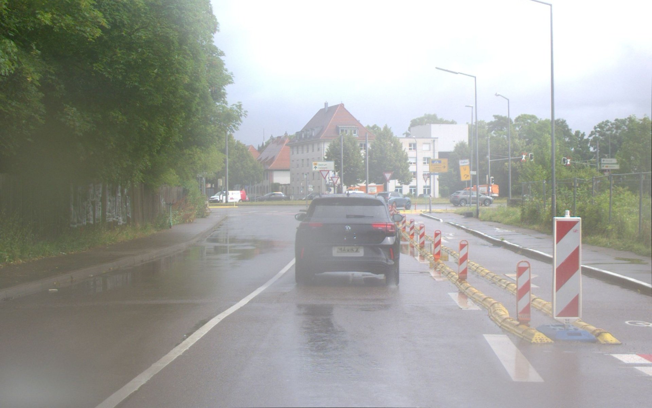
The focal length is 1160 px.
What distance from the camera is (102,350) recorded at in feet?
37.7

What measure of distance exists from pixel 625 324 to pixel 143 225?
3322 centimetres

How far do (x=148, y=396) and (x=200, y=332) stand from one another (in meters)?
3.82

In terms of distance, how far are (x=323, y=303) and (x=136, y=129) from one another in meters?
12.5

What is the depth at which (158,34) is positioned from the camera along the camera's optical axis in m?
29.3

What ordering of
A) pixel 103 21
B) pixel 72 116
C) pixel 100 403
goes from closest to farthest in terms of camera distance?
1. pixel 100 403
2. pixel 103 21
3. pixel 72 116

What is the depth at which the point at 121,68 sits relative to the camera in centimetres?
2940

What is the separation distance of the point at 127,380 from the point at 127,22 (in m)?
19.1

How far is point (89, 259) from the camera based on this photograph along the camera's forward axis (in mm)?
27189

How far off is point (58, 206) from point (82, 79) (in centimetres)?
367

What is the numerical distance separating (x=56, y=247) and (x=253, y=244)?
10.9 m

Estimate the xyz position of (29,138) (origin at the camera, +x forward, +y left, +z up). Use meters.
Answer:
(25.46, 6.44, 1.33)

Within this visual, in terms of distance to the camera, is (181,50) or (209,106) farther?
(209,106)

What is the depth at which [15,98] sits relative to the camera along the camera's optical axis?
2284cm

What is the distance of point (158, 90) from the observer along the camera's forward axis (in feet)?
91.2

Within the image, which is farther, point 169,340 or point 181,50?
point 181,50

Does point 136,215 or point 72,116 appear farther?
point 136,215

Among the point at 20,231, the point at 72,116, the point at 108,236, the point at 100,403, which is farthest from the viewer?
the point at 108,236

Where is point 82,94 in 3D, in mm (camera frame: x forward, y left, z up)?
(29297, 6075, 2628)

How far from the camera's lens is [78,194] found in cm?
3225

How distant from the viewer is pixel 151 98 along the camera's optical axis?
92.5 ft

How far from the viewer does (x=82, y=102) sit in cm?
2818

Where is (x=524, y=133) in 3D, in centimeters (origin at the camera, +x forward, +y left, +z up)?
(1215, -209, 69)
